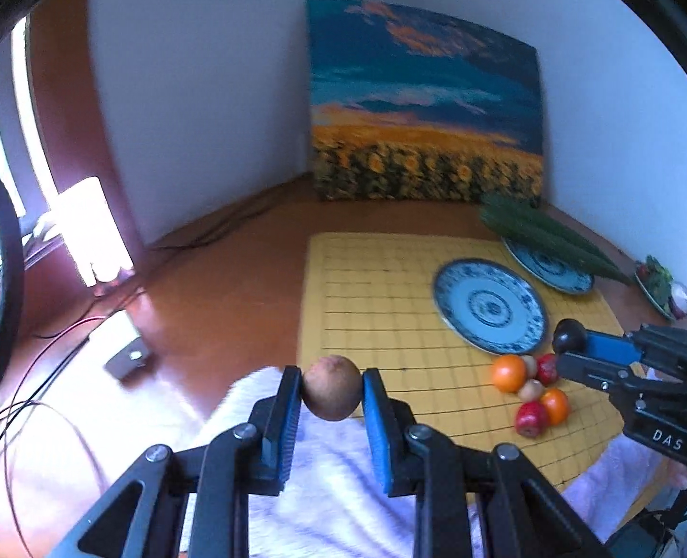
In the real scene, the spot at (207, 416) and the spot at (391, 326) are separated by 0.19 metres, point to point.
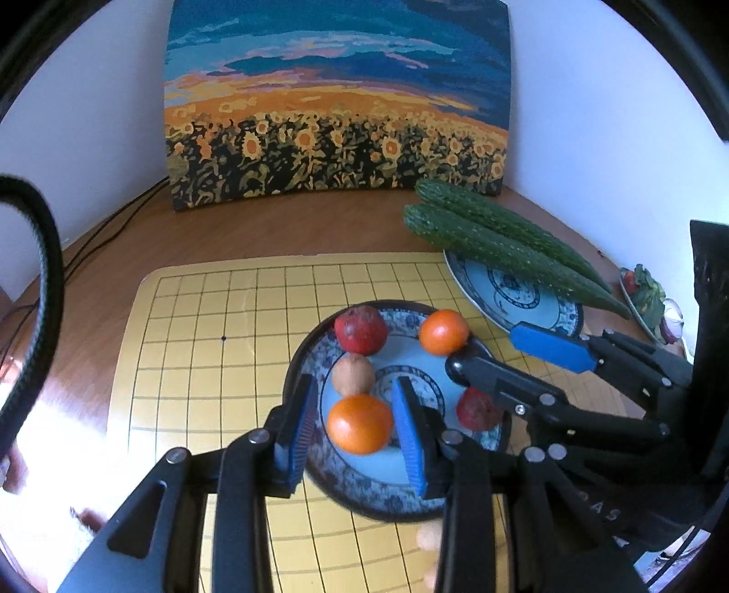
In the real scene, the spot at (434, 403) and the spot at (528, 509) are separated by 0.13 metres, point to point.
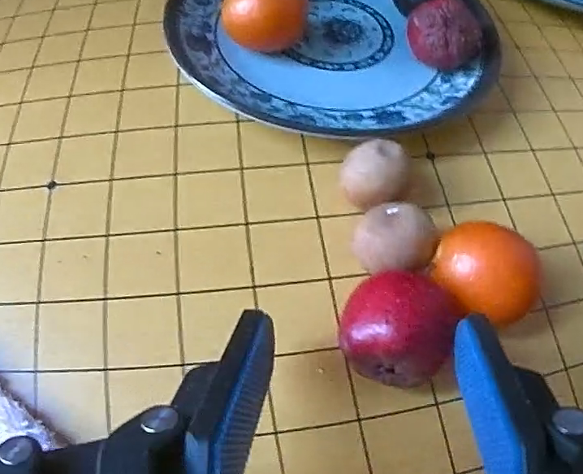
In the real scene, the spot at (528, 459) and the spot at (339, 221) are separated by 0.11 metres, point to point.
